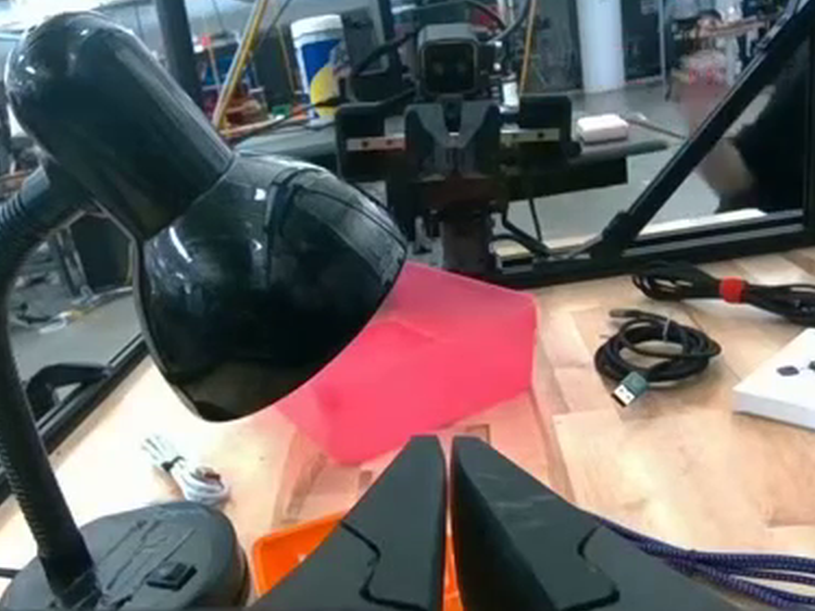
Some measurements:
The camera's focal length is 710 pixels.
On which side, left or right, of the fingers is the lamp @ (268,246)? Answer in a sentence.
From the hand's current position, the lamp @ (268,246) is to the left.
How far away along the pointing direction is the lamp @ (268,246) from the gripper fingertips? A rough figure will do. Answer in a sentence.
The axial distance from the jaws to the lamp @ (268,246) is 7 in.
